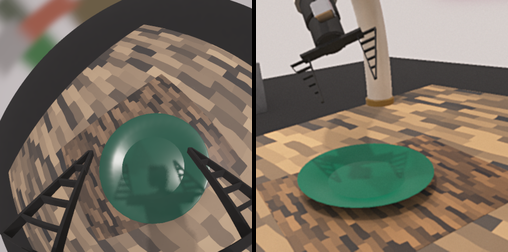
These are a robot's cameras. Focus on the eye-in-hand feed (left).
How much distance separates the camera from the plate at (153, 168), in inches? The distance between the lens and the plate at (153, 168) is 9.9 in.
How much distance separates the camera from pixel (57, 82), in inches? The distance between the lens and pixel (57, 82) is 72.8 in.
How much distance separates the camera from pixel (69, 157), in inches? The distance between the lens and pixel (69, 157) is 13.7 in.
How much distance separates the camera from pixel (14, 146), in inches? The distance between the lens and pixel (14, 146) is 70.6 in.
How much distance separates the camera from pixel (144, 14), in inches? The distance between the lens and pixel (144, 14) is 73.0 in.
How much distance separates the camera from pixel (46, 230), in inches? The distance between the lens and pixel (46, 230) is 11.1 in.
